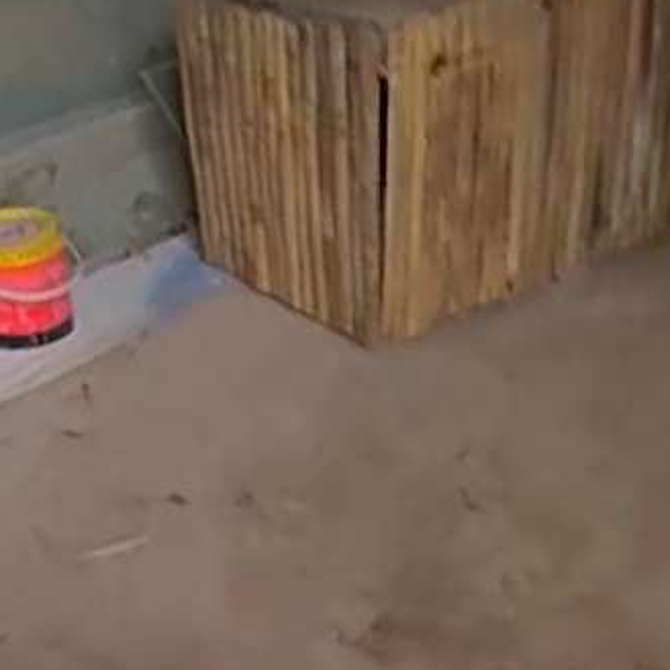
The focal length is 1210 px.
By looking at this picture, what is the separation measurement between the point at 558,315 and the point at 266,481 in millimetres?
594

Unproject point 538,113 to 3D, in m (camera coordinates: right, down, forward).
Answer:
(0.273, -0.298, 1.736)

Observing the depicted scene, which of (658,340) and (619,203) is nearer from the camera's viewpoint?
(658,340)

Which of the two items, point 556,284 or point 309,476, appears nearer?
point 309,476

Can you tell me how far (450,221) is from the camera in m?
1.702

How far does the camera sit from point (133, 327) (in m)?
1.797

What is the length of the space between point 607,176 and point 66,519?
0.982 meters

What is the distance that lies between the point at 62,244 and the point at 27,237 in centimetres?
5.2

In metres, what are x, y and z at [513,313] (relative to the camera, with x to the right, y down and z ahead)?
(0.253, -0.028, 1.785)

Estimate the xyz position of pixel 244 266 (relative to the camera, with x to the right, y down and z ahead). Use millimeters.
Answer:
(-142, -105, 1893)

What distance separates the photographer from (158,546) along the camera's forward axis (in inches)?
51.28

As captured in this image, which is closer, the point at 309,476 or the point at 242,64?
the point at 309,476

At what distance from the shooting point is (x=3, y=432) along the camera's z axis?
1.515m

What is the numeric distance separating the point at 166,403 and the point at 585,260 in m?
0.707

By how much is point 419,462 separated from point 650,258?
2.303ft

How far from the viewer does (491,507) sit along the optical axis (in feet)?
4.361

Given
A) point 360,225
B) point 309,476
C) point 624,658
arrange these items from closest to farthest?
point 624,658
point 309,476
point 360,225

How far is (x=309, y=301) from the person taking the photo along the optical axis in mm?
1792

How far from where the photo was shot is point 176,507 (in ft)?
4.488

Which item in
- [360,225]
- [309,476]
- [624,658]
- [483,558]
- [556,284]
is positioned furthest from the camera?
[556,284]

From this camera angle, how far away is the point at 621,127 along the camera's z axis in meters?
1.858

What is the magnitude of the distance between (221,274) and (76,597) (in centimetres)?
80.0

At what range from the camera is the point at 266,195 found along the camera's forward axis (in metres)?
1.796
